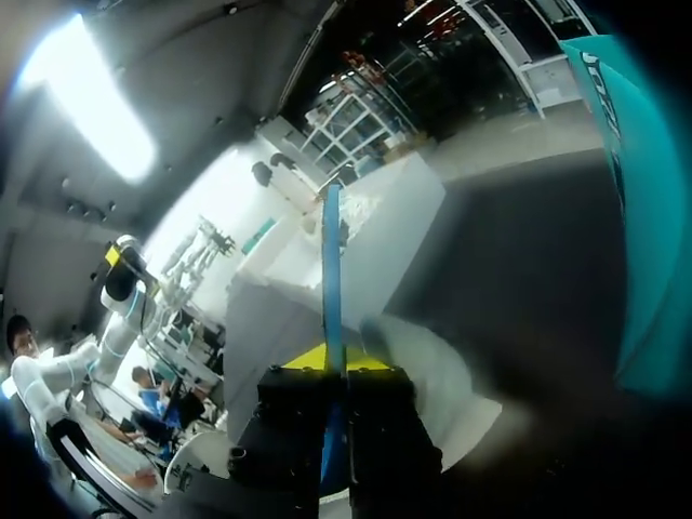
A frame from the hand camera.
For my depth test, please say which of pixel column 248, row 96 and pixel column 233, row 413 is the farther object.
Pixel column 248, row 96.

How far would I have to move to get from pixel column 518, row 284 to pixel column 277, row 260 in a straight line? A rough figure will do.
About 55 centimeters.

Compare pixel column 518, row 284 with pixel column 330, row 69: which one is closer to the camera?
Pixel column 518, row 284.

